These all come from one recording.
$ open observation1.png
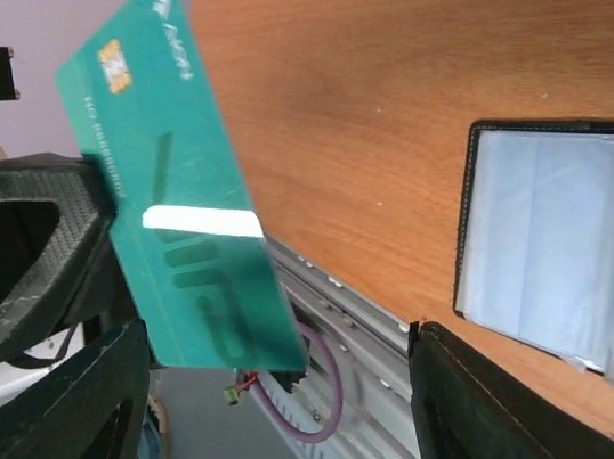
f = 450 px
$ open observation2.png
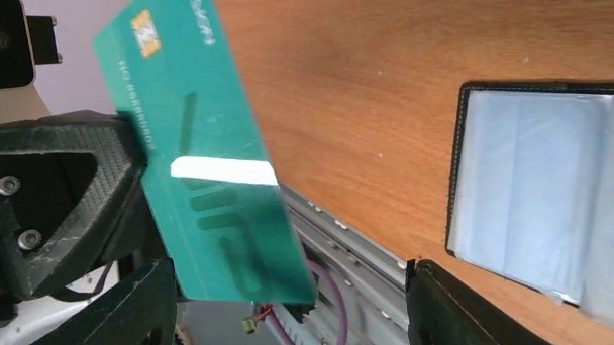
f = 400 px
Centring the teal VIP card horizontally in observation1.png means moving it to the right.
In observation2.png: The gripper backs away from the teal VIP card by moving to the right.
